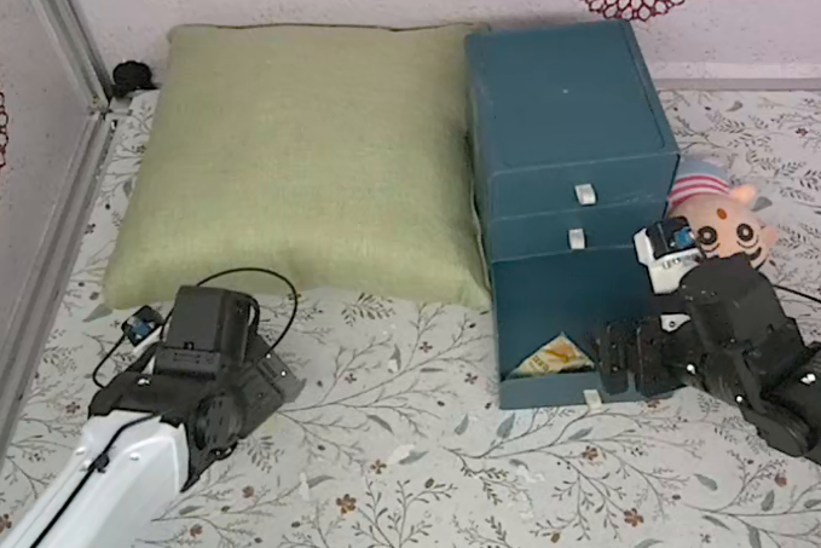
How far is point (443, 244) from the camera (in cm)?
96.6
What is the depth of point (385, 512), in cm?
87.4
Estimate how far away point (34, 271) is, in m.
1.111
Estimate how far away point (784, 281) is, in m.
1.045
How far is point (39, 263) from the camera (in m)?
1.121
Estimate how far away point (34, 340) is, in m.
1.015
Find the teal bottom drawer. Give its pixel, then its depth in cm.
(576, 295), 95.3 cm
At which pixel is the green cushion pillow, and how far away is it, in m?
(356, 173), 0.988 m
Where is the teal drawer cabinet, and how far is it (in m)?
(573, 134), 0.894 m
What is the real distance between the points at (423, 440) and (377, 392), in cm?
7.4
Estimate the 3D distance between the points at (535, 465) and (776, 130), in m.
0.573
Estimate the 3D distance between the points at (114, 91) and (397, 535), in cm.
74.7
